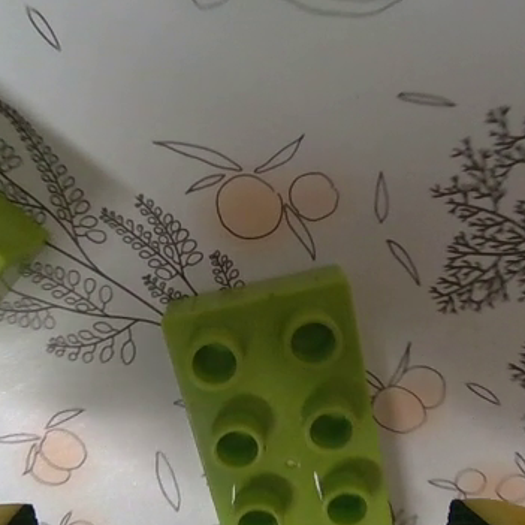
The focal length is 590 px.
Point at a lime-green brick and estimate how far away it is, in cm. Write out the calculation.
Location: (265, 353)
Edges: (204, 464), (373, 426)
Apparent span = √((373 − 204)² + (464 − 426)²) = 173 px
Actual span ≈ 3.0 cm
Depth = focal length × actual span / apparent span = 590 × 3.0 / 173 = 10.2 cm
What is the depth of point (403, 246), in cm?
10.1
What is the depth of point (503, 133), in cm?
9.5
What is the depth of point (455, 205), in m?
0.099
